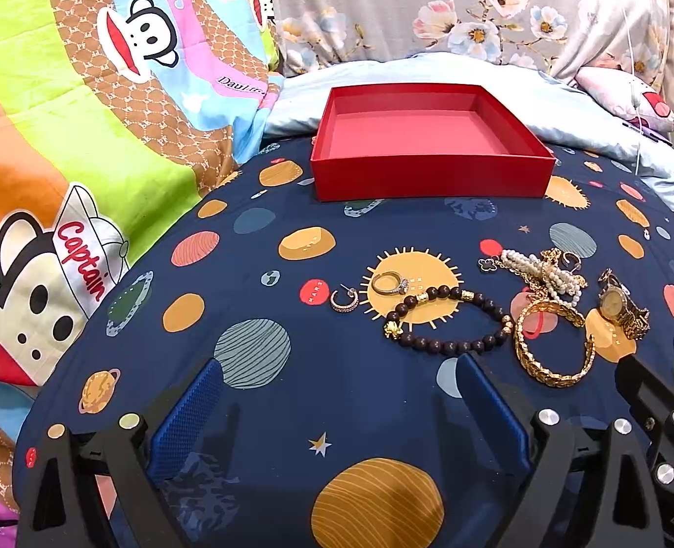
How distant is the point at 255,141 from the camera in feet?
1.50

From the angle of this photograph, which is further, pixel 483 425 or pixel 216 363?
pixel 216 363

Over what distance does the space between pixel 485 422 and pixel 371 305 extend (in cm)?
10.9

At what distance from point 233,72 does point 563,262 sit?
704 millimetres

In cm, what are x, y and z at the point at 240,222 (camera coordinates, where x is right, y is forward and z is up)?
(-9.4, 28.0, 5.0)

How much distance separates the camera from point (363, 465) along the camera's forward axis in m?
0.12

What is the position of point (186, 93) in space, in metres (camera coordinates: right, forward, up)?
(-0.278, 0.435, 0.332)

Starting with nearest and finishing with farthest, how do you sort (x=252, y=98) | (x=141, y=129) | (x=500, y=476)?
(x=500, y=476), (x=141, y=129), (x=252, y=98)

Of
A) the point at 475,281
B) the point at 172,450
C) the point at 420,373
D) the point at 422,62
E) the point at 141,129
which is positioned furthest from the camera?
the point at 422,62

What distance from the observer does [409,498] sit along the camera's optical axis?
100 mm

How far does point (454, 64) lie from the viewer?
2.832 feet

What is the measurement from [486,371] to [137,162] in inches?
14.52

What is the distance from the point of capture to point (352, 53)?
3.238ft

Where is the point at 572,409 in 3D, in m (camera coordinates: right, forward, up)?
(0.124, 0.111, -0.072)

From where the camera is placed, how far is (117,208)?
236mm

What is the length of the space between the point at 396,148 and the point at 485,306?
247 mm

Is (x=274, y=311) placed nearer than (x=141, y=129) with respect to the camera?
Yes

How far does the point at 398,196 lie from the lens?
27.5 centimetres

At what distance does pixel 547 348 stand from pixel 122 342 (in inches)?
11.22

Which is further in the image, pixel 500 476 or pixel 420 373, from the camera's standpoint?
pixel 420 373

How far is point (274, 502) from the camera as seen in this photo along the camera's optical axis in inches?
4.07

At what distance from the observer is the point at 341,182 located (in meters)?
0.27

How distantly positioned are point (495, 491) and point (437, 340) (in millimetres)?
88
